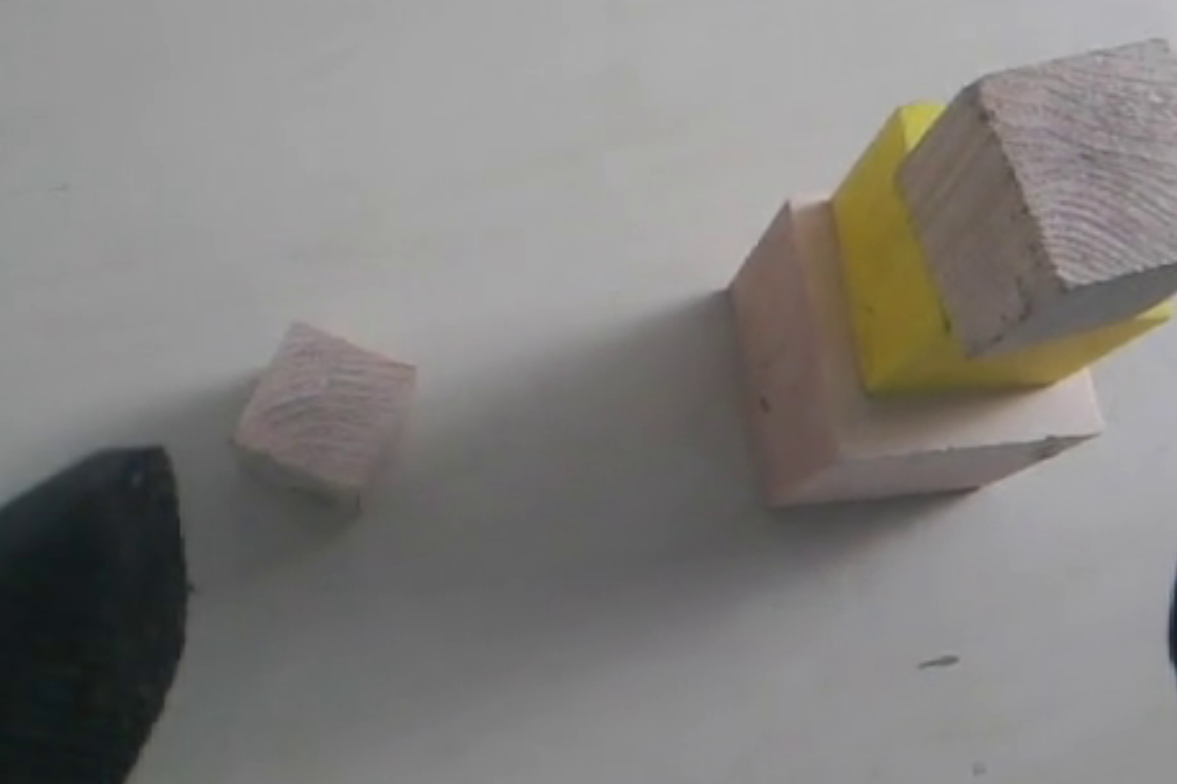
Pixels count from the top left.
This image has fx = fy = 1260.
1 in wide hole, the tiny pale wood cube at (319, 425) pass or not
no
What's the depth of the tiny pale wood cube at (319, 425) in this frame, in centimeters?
35.5
